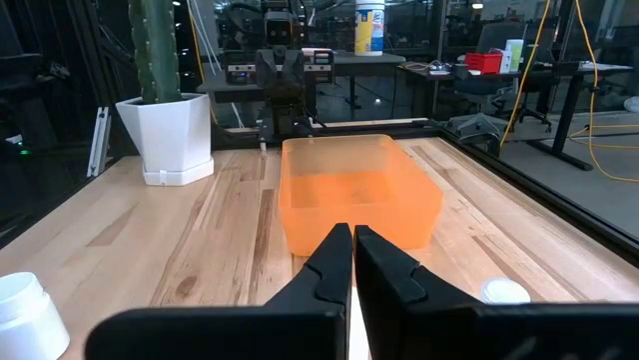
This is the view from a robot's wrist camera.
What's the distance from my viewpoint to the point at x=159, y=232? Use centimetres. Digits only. 43.0
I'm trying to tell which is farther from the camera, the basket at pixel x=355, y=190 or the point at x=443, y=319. basket at pixel x=355, y=190
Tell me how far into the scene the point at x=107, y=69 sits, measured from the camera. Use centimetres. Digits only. 63.5
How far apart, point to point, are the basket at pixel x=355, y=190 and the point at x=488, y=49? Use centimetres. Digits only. 294.8
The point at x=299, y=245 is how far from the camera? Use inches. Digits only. 14.5
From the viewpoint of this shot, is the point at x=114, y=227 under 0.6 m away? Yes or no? Yes.
